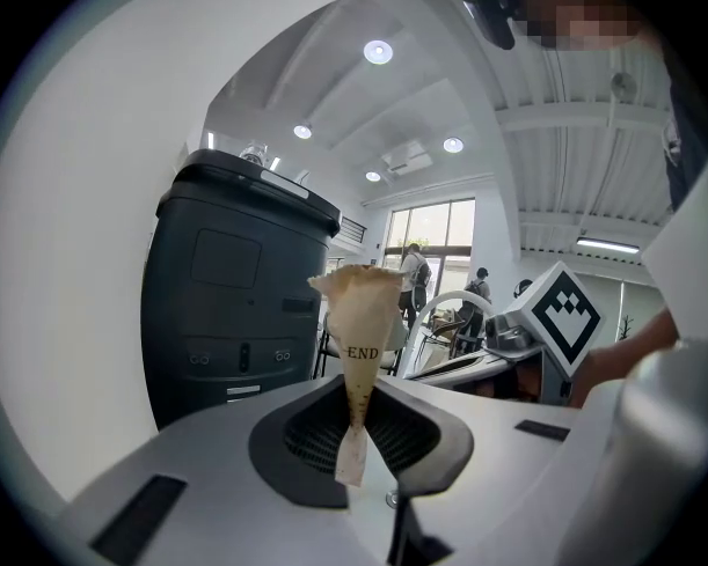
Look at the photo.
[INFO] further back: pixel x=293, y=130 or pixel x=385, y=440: Pixel x=293, y=130.
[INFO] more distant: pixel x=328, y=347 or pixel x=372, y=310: Pixel x=328, y=347.
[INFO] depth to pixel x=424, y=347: 246.6 cm.
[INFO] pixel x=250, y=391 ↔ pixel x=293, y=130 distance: 585.4 cm.
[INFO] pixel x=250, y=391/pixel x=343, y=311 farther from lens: Pixel x=250, y=391.
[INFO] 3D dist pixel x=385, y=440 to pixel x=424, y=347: 277.1 cm.
